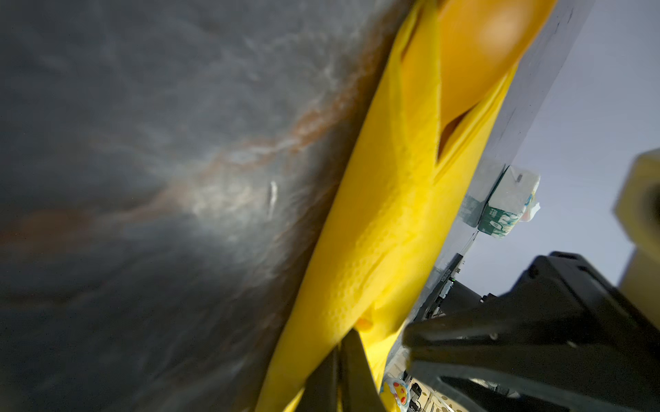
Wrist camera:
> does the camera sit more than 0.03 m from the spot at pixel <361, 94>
yep
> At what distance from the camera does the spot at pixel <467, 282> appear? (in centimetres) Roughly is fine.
73 cm
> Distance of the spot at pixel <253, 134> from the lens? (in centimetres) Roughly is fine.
4 cm
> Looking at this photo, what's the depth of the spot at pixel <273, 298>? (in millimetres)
63 mm
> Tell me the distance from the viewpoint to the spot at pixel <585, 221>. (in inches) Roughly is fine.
20 in
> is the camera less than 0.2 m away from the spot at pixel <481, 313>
yep
